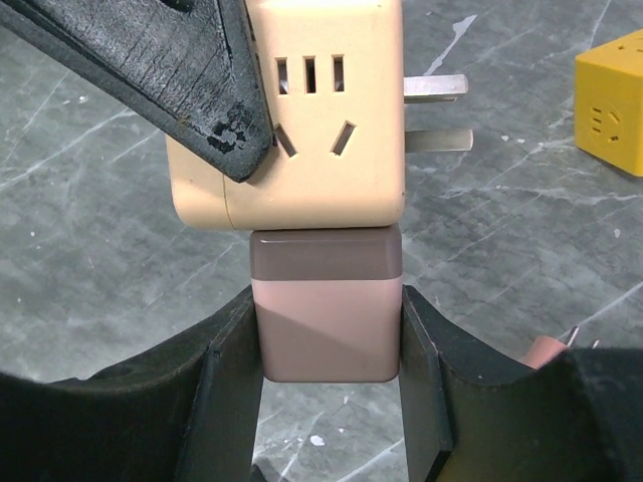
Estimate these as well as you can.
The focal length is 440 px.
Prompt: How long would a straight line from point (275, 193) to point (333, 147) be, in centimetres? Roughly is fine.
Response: 2 cm or so.

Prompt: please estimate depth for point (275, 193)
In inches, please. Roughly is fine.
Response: It's roughly 4 in from the lens.

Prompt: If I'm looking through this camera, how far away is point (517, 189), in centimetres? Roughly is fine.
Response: Maybe 28 cm.

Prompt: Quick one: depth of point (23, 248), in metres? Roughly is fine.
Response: It's roughly 0.31 m from the lens.

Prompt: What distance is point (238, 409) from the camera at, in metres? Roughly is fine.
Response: I'd estimate 0.10 m.

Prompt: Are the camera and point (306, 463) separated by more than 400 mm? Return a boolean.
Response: false

